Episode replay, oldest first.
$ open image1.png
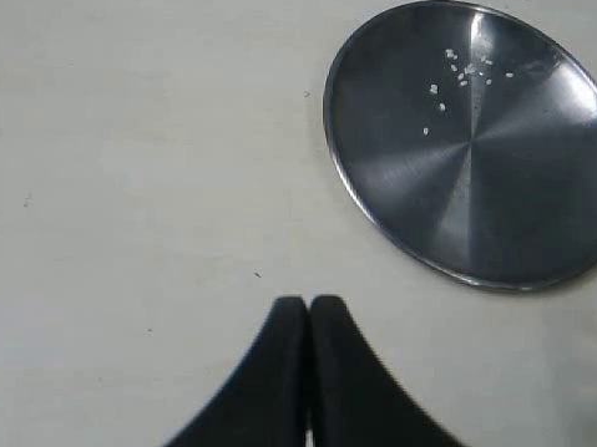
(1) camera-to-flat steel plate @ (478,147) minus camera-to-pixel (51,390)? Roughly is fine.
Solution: about 0.10 m
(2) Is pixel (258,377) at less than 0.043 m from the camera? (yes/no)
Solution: no
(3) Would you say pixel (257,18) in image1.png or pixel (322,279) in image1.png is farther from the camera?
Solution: pixel (257,18) in image1.png
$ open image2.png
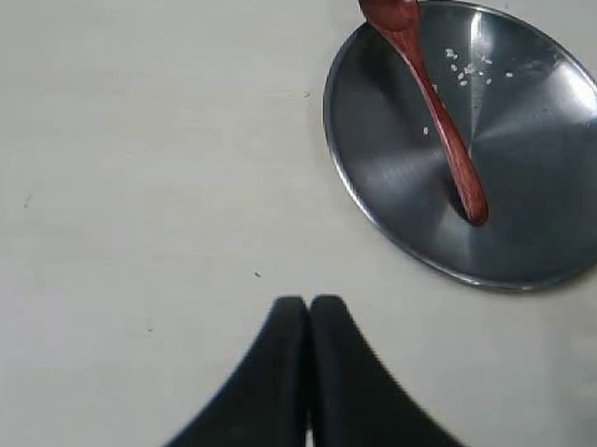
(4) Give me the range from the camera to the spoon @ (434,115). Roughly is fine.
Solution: about 0.36 m
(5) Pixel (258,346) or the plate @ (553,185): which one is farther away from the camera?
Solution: the plate @ (553,185)
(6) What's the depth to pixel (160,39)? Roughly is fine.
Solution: about 0.36 m
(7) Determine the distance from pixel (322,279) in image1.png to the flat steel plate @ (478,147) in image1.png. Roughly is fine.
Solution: about 0.14 m
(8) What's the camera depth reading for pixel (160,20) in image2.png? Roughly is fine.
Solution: about 0.37 m
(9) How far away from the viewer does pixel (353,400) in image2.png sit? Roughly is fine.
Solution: about 0.08 m
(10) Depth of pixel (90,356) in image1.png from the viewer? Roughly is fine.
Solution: about 0.29 m
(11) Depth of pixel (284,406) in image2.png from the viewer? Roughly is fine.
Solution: about 0.08 m
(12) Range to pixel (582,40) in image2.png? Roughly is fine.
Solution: about 0.44 m
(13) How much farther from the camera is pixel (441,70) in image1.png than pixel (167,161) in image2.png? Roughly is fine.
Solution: 0.06 m
